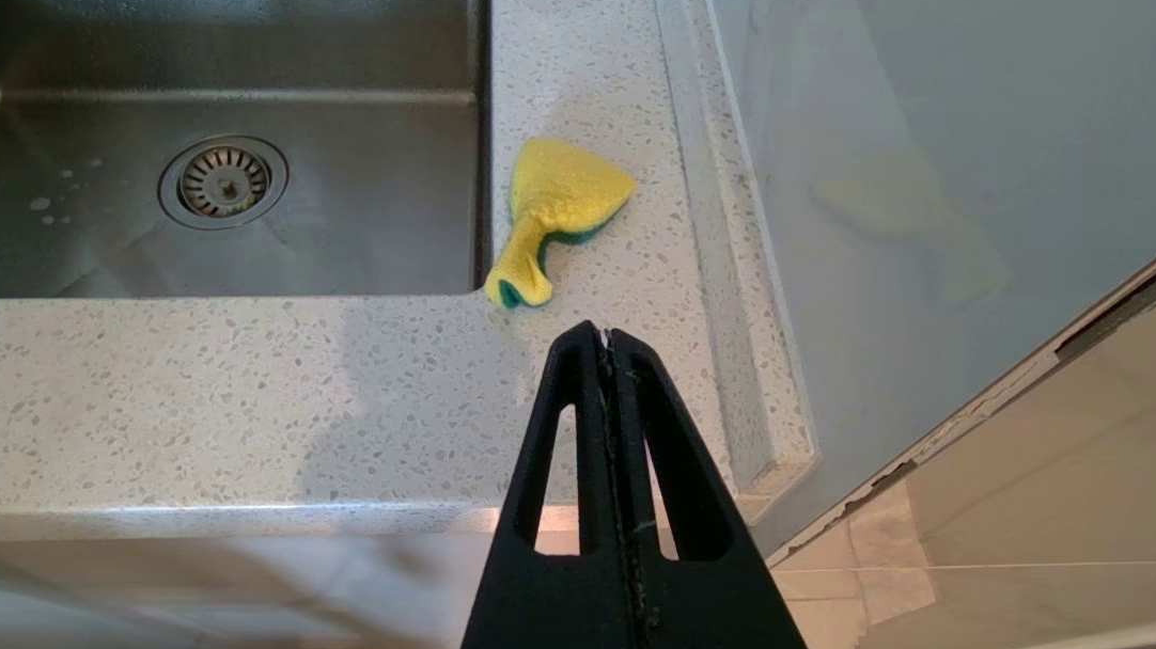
(1) Is it wrong to say that the drain sits right of the yellow sponge from the camera's point of view?
Solution: Yes
(2) After rotating the frame by 180°, which direction from the yellow sponge, left or right, would you look to find the drain?
Solution: Right
(3) Rebuilding this photo as paper cutout layers, should the yellow sponge be placed behind the drain?
Solution: No
